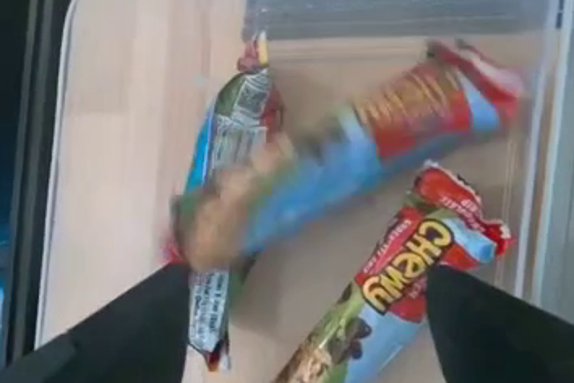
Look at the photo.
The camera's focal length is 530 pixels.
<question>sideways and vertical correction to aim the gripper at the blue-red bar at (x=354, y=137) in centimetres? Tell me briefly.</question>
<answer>It needs 1.6 centimeters to the right and 1.6 centimeters up.</answer>
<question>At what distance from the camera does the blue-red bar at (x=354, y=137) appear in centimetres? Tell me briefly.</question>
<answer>16.7 centimeters or so.</answer>
